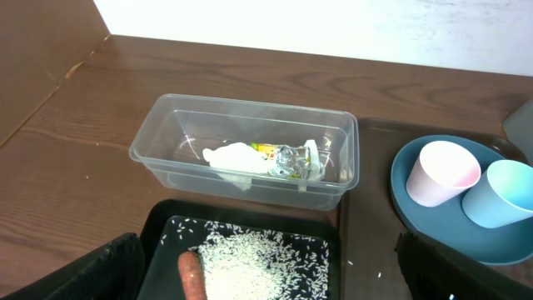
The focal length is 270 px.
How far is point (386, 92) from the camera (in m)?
0.569
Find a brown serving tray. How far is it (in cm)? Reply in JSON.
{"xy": [371, 228], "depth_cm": 40.0}
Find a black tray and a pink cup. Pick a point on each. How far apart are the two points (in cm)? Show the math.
Black tray: pixel (161, 283), depth ≈ 36.2 cm
Pink cup: pixel (446, 169), depth ≈ 37.9 cm
Difference across the image ≈ 42.4 cm
Depth difference = 37.9 - 36.2 = 1.7 cm
Distance = √(difference across the image² + depth difference²) = √(42.4² + 1.7²) = 42.4 cm
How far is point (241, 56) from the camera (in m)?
0.657
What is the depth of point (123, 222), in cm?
41.8
